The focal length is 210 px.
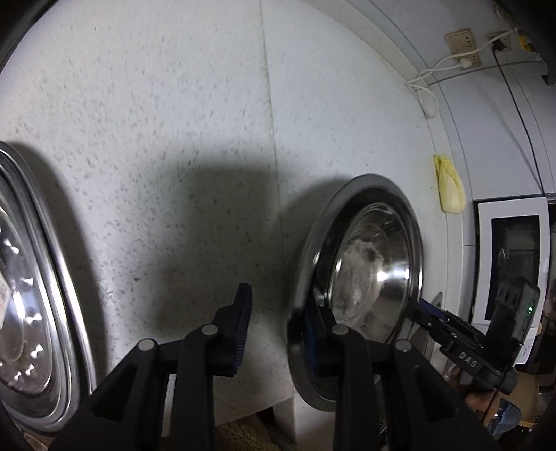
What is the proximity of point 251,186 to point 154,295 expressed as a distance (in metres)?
0.10

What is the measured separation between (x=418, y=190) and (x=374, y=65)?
26.8cm

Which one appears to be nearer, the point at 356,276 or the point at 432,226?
the point at 356,276

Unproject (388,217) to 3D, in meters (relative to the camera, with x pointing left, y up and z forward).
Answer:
(-0.099, 0.015, 0.169)

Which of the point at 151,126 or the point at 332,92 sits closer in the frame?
the point at 151,126

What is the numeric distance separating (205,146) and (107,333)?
141 millimetres

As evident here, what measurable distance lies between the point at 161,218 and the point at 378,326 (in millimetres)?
215

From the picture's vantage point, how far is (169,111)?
117 mm

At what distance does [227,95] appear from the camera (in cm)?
13.9

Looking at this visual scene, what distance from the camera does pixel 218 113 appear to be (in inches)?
5.35

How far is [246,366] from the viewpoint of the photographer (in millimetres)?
141

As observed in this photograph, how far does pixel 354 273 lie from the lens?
0.597ft

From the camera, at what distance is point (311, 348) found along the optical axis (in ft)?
0.26

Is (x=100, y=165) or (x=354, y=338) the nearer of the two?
(x=354, y=338)

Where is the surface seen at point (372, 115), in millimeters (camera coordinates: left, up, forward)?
(-138, 171, 249)

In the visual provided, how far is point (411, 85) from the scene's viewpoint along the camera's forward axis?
0.40 meters

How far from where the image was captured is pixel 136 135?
0.11m
